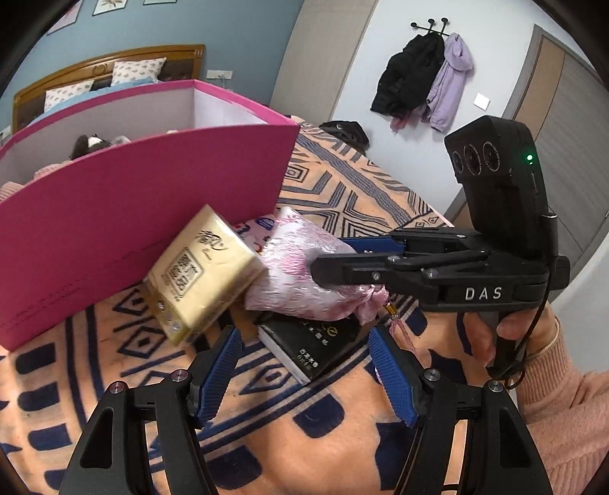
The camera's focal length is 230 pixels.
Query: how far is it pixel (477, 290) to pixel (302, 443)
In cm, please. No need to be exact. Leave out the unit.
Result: 13
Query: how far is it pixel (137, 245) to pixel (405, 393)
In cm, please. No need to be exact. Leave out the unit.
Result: 17
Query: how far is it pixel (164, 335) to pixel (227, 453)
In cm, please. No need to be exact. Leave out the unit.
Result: 8
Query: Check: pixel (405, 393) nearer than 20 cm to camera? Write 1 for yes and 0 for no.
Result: 1
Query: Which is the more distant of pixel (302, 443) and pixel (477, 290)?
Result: pixel (302, 443)
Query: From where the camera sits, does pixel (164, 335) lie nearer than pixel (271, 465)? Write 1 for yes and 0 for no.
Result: 0
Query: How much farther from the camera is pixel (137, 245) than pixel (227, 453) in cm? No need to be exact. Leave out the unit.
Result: 3
